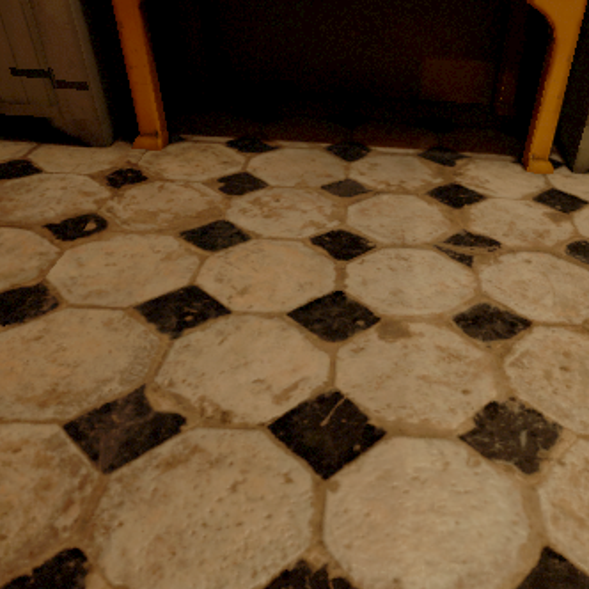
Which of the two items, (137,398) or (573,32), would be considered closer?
(137,398)

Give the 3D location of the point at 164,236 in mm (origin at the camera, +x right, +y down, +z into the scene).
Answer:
(-264, -112, 1303)

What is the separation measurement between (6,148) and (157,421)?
1.17 meters

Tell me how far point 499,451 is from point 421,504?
0.15m

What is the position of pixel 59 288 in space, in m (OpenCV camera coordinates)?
(-0.42, 0.00, 1.14)

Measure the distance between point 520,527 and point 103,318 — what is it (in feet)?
2.53

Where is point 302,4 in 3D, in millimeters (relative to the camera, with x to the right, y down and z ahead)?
(50, -953, 2067)

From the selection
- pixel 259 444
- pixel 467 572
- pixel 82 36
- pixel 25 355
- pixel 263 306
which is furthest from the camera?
pixel 82 36

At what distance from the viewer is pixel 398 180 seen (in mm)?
1554

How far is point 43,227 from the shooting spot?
1.34m

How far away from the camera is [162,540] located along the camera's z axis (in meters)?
0.68

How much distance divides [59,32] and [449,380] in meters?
1.30

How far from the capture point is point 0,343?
3.31 feet

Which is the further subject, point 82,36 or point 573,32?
point 82,36

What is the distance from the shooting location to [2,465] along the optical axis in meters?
0.79

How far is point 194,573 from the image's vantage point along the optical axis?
637 mm

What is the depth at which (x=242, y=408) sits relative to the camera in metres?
0.86

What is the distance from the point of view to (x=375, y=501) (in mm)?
700

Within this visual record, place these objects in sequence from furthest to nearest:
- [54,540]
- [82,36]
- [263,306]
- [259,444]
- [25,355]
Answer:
[82,36] → [263,306] → [25,355] → [259,444] → [54,540]

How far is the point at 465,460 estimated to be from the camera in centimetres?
75

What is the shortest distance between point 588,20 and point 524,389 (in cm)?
124

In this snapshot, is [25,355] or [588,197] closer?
[25,355]

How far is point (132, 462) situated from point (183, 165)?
1012 mm
